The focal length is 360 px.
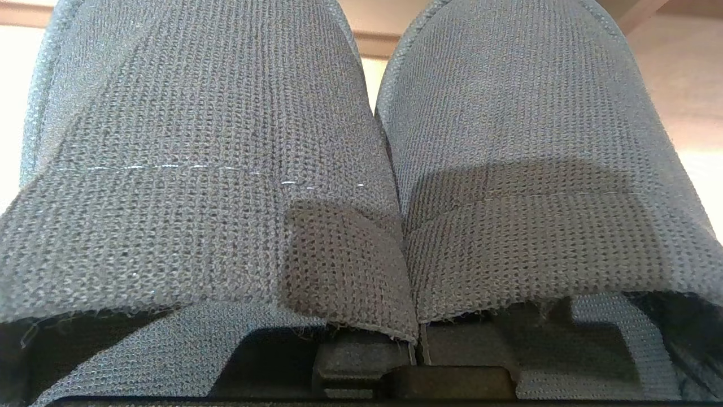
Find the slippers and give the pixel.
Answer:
(361,169)

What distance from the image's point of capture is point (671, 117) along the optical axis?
589 mm

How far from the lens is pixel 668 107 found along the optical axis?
591mm

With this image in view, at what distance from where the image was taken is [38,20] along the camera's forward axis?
24.20 inches
